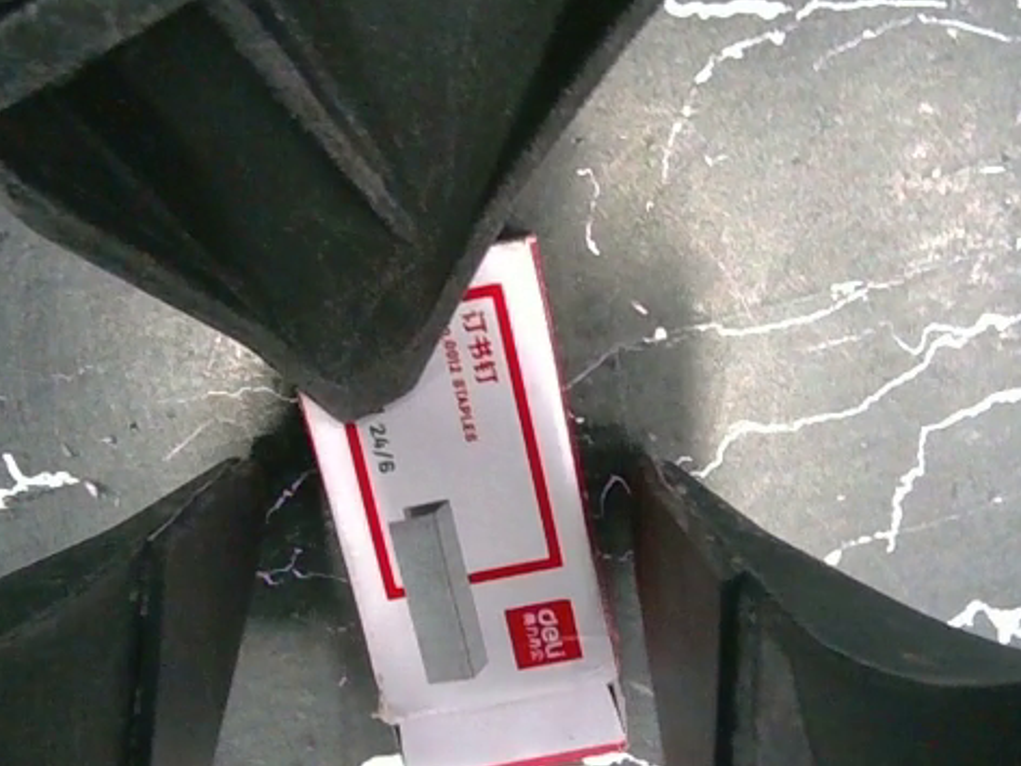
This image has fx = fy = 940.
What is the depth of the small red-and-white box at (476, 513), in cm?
14.1
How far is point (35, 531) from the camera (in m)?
0.156
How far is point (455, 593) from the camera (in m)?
0.141
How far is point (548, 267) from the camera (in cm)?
14.7
